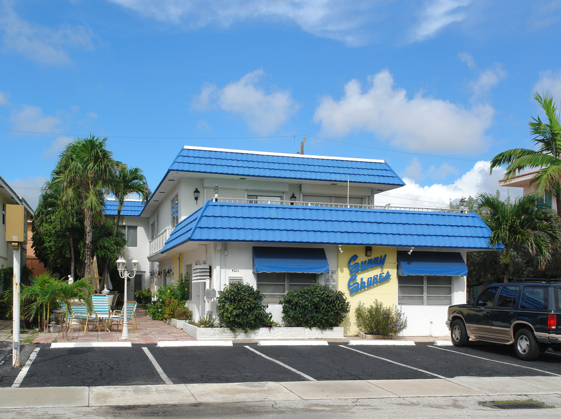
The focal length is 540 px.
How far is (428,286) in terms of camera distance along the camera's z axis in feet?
62.2

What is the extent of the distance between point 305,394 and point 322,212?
9.46 m

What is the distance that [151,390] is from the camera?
9125mm

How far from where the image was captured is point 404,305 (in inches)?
732

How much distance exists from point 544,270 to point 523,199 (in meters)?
5.80

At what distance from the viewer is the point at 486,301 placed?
14656mm

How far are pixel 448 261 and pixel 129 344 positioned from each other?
1099 centimetres

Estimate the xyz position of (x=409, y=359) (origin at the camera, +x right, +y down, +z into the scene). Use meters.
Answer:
(3.18, 3.71, 13.20)

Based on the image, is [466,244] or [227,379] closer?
[227,379]

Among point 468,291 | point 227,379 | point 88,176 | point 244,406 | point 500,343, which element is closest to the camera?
point 244,406

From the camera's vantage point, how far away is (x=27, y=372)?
1044 centimetres

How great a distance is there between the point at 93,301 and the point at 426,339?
11.3 metres

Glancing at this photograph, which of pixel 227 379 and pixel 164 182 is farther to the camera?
pixel 164 182

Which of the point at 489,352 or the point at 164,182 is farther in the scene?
the point at 164,182

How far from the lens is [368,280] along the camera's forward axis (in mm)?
18312

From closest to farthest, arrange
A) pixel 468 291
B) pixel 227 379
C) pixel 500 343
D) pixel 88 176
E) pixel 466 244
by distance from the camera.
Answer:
pixel 227 379, pixel 500 343, pixel 466 244, pixel 88 176, pixel 468 291

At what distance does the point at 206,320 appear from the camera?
16.7 metres

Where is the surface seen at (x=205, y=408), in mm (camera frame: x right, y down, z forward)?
(-1125, 2989, 8055)

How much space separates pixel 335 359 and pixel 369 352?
5.26 feet

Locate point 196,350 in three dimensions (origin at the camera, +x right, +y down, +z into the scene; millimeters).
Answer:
(-2203, 3697, 14031)

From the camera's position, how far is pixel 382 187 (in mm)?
24719

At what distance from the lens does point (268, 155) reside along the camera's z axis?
24.0m

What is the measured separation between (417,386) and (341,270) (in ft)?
27.0
